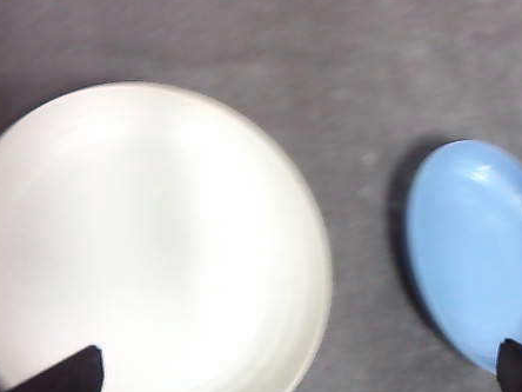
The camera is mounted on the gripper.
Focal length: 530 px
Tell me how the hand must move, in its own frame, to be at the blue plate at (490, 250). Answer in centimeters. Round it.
right: 16 cm, down: 11 cm, forward: 32 cm
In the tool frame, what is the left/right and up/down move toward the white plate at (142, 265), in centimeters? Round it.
left: 9 cm, down: 6 cm
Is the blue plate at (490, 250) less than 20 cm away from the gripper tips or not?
no
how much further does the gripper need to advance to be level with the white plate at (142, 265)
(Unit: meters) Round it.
approximately 0.17 m
